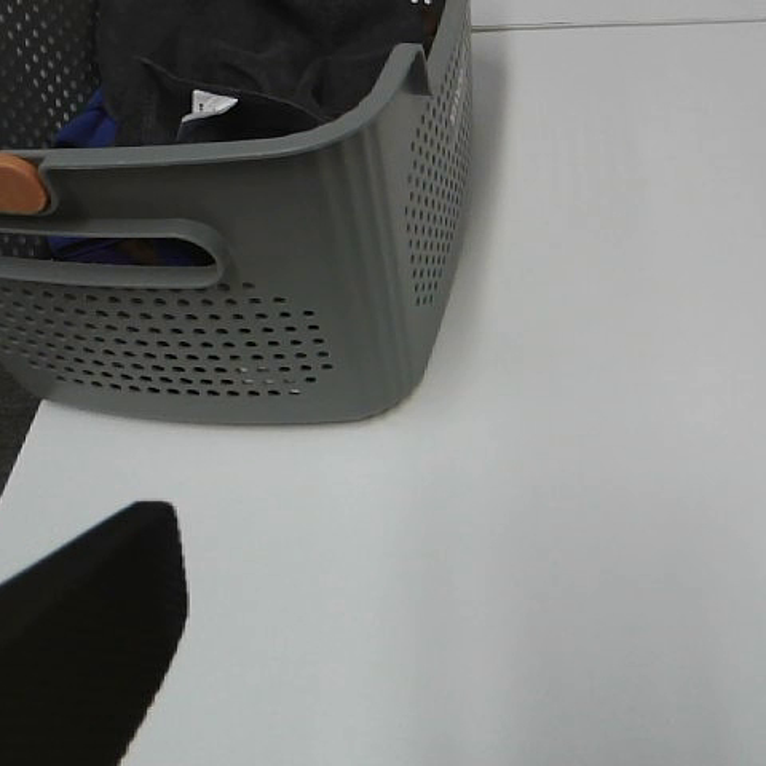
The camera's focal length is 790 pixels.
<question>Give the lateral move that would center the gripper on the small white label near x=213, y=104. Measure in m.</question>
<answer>0.149m left.</answer>
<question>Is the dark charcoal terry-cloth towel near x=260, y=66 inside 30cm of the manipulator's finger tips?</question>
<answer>no</answer>
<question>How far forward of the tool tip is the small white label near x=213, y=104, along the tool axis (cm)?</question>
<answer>35.2cm along the approach axis.</answer>
